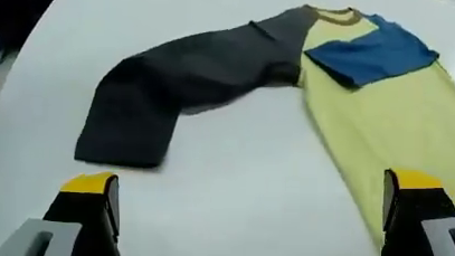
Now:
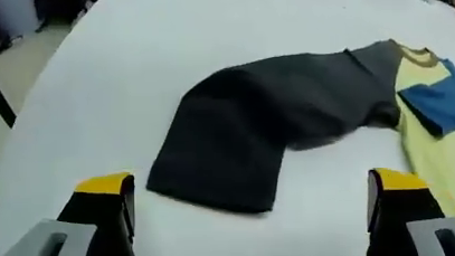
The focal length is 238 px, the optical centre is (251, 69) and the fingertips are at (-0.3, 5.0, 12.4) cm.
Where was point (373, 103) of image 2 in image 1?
[266, 64]
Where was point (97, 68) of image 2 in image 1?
[41, 77]
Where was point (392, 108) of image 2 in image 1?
[290, 67]
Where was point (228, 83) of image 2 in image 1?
[129, 68]
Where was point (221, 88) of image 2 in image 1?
[124, 74]
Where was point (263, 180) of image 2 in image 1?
[158, 141]
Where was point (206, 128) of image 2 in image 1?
[114, 108]
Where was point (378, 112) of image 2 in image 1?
[273, 72]
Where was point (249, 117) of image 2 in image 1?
[147, 94]
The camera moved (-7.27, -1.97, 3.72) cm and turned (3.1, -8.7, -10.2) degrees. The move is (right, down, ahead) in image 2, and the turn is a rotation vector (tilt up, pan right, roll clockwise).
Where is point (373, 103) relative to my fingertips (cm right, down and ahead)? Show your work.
Match in image 1: (266, 64)
Lens distortion: too large to triangulate
Depth by eye ≈ 24.3 cm
Right of the camera ≈ 13.9 cm
Down from the camera ≈ 3.8 cm
From the fingertips = (right, down, depth) - fingertips = (13.9, 3.8, 24.3) - (-0.3, 5.0, 12.4) = (14.2, -1.2, 11.9) cm
Between the fingers? no
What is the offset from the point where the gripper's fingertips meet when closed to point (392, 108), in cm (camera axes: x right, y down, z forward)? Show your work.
Match in image 1: (290, 67)
Lens distortion: too large to triangulate
Depth by eye ≈ 22.6 cm
Right of the camera ≈ 15.5 cm
Down from the camera ≈ 4.3 cm
From the fingertips = (right, down, depth) - fingertips = (15.5, 4.3, 22.6) - (-0.3, 5.0, 12.4) = (15.8, -0.7, 10.2) cm
Between the fingers? no
